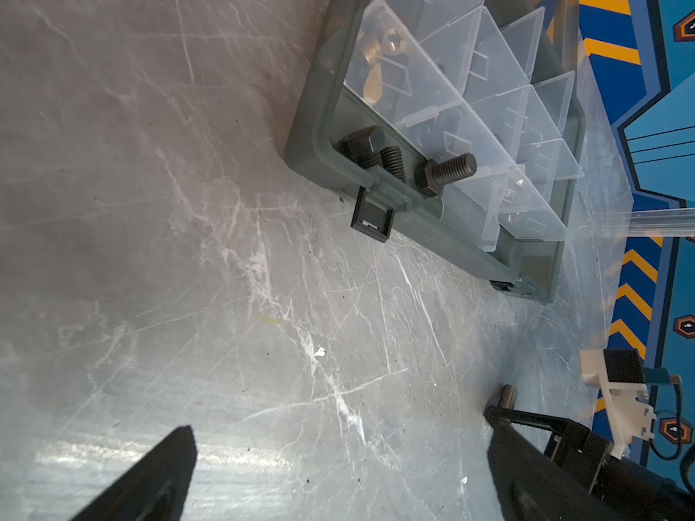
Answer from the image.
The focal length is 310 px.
what is distance of the black screw at x=392, y=156 to the camera
Answer: About 208 mm
To point the jaws dead-on at the black screw at x=392, y=156, how much should they move horizontally and vertically in the end effector's frame?
Answer: 35 mm to the right and 58 mm up
